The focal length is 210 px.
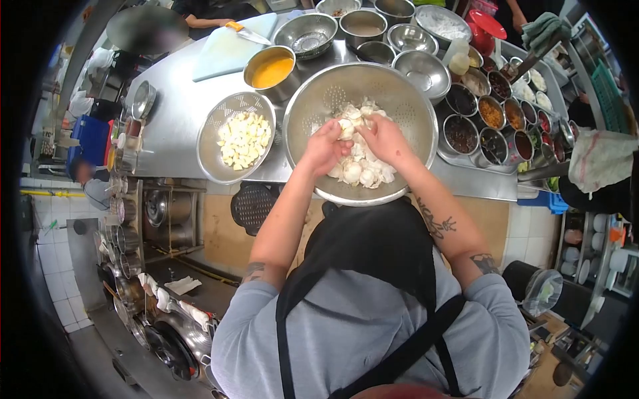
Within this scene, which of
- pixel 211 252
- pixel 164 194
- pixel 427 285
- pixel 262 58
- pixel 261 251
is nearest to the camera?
pixel 427 285

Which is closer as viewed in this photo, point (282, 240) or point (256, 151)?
point (282, 240)

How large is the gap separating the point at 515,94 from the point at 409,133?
0.772m

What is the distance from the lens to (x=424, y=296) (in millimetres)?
200

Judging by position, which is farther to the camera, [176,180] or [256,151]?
[176,180]

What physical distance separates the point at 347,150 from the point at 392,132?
109mm

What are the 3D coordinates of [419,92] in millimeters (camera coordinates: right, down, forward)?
(214, -262, 433)

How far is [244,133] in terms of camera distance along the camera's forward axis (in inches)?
23.92

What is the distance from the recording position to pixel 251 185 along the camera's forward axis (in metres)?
1.009

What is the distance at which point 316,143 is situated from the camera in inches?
15.67

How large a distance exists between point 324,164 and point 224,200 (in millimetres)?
1376

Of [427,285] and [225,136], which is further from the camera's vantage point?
[225,136]

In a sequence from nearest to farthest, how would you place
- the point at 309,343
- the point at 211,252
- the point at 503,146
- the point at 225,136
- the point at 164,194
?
the point at 309,343 < the point at 503,146 < the point at 225,136 < the point at 164,194 < the point at 211,252

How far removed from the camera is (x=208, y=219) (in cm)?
149.7

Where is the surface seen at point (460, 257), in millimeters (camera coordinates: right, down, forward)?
(224, 107, 301)

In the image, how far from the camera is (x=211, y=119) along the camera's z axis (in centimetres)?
57.1

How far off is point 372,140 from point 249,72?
1.521ft

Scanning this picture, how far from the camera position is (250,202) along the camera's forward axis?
3.361ft

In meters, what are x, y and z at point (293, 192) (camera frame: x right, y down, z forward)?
(-0.081, -0.009, 0.402)

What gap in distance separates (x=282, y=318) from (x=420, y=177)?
32.8cm

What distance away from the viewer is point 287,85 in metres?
0.558

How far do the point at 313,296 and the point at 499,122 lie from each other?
699mm

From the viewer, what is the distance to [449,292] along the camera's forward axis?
21.0 cm
